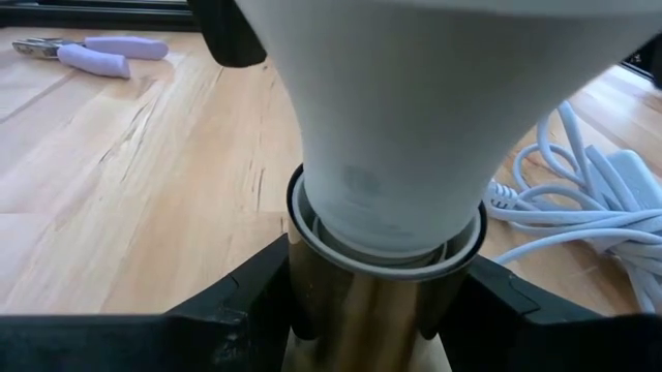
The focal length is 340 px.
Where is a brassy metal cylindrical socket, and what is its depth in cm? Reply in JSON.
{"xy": [373, 301], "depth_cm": 7.0}
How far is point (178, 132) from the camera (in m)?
0.231
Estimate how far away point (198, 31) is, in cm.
41.6
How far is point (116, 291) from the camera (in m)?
0.135
